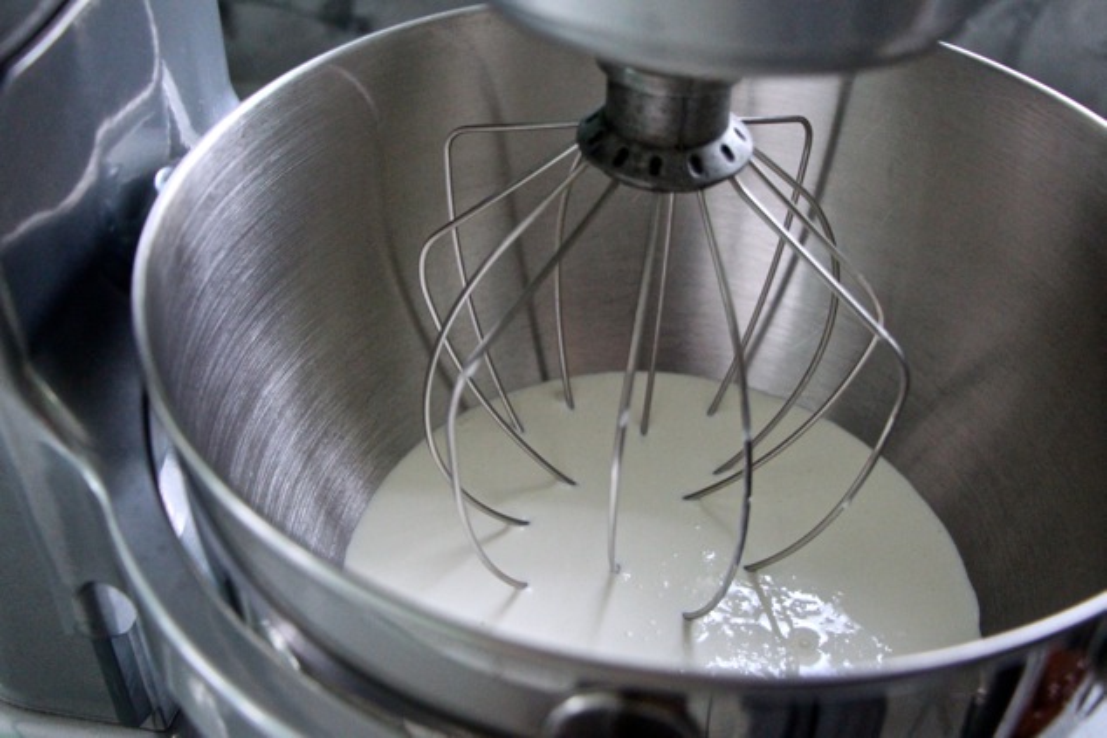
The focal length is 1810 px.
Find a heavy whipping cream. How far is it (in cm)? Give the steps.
Pixel: (671, 541)
Endpoints: (367, 510), (964, 578)
Size in pixels = √((964 - 367)² + (578 - 510)²) = 601 px
True size ≈ 13.6 cm
Depth = focal length · true size / size in pixels = 1810 · 13.6 / 601 = 41.0 cm
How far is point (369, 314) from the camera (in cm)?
41.8
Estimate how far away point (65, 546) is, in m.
0.36
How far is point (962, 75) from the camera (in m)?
0.39
